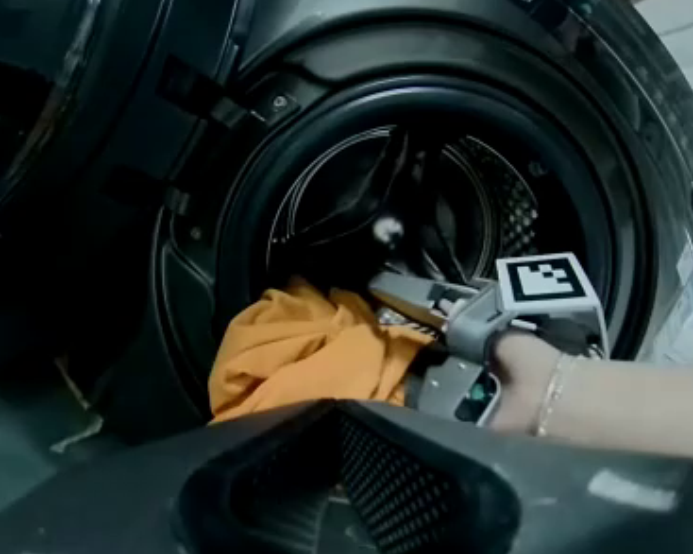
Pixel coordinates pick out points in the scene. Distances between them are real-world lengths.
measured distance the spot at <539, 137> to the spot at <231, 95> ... 24.2 centimeters
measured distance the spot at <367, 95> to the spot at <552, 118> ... 15.2 centimeters
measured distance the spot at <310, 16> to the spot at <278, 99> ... 7.1 centimeters
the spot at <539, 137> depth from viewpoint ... 19.2 centimeters
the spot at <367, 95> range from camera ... 19.5 centimeters
